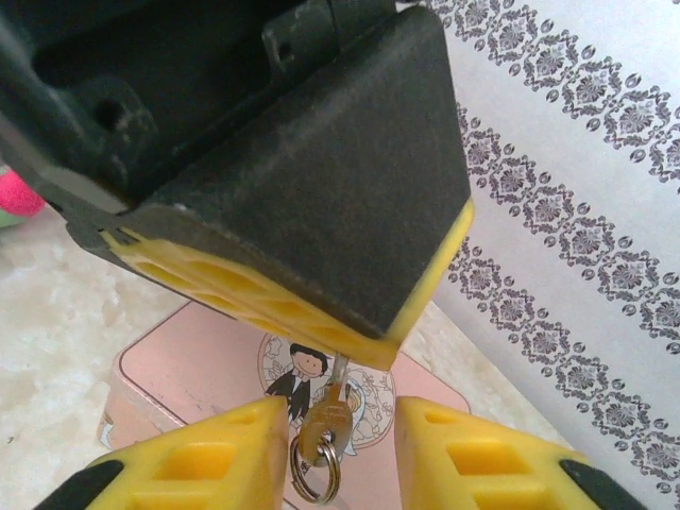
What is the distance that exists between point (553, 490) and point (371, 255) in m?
0.041

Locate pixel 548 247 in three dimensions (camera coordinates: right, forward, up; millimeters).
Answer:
(272, 542, 16)

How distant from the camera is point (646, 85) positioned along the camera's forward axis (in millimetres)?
454

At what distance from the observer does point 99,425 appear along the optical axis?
294 millimetres

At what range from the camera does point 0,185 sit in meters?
0.335

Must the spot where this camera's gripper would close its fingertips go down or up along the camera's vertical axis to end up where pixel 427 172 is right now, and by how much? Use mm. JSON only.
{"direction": "up", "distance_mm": 50}

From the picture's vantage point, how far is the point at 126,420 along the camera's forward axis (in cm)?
26.1

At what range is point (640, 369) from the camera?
0.500 meters

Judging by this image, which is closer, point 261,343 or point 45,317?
point 261,343

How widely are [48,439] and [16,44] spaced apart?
0.325 meters

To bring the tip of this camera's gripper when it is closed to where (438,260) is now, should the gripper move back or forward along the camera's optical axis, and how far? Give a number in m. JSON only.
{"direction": "back", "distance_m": 0.021}

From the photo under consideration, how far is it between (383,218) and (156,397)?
0.765ft

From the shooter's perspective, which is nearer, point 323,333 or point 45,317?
point 323,333

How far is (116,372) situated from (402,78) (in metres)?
0.248

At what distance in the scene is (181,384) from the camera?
0.258 metres

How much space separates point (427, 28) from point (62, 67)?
5.3 centimetres

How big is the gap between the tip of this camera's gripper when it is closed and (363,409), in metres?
0.233

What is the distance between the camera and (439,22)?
68mm

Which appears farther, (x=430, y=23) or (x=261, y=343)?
(x=261, y=343)

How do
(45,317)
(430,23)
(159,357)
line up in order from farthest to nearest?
(45,317)
(159,357)
(430,23)

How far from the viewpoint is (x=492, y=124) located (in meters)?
0.560

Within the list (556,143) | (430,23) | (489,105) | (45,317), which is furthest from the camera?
(489,105)

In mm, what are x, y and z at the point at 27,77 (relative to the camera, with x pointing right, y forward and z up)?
(-27, 35, 16)

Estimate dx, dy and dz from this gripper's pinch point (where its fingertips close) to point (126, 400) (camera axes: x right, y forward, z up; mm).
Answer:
(-129, 156, -49)

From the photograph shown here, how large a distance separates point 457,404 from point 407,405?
1.021 ft

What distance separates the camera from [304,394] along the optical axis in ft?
0.970

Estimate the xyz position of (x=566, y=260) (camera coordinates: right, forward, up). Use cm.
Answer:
(29.0, 53.2, -0.2)
